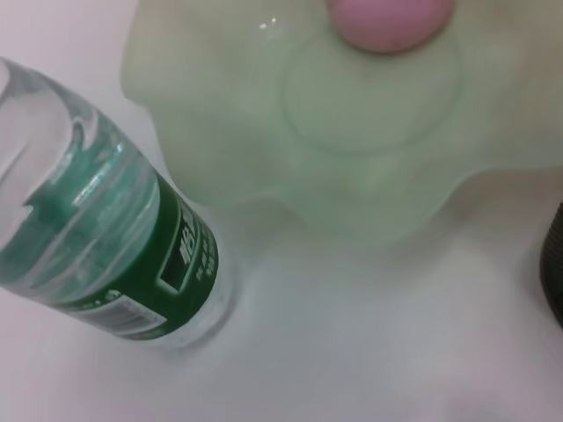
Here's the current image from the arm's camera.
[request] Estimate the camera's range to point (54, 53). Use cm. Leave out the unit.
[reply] 34.9
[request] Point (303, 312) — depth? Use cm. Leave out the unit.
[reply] 23.0
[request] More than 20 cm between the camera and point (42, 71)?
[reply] yes
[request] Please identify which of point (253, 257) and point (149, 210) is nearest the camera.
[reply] point (149, 210)
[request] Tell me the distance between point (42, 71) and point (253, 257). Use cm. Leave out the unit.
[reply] 20.3
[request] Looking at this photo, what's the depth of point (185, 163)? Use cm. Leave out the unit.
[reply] 22.3
